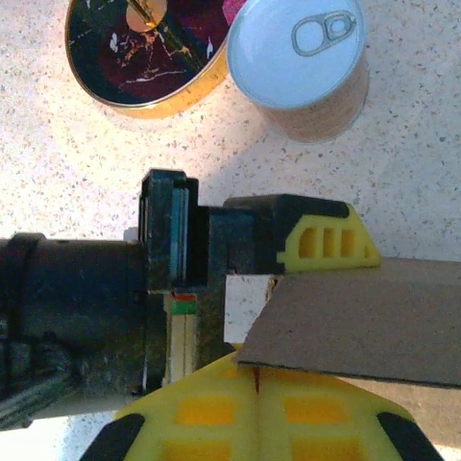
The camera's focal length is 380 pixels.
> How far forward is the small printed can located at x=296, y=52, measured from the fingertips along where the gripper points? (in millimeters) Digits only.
152
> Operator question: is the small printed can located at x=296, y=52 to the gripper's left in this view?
no
